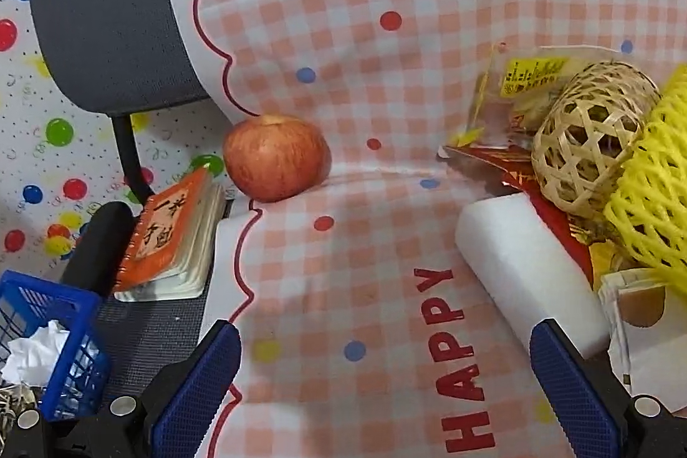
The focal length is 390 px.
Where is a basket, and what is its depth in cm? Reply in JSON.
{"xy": [73, 390], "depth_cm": 14.7}
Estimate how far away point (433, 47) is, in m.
0.261
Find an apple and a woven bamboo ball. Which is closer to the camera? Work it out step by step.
Apple: at (274, 157), depth ≈ 27.4 cm
Woven bamboo ball: at (583, 143), depth ≈ 17.4 cm
Comparison: 17.4 < 27.4
Answer: woven bamboo ball
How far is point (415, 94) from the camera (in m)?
0.292
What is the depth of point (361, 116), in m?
0.314
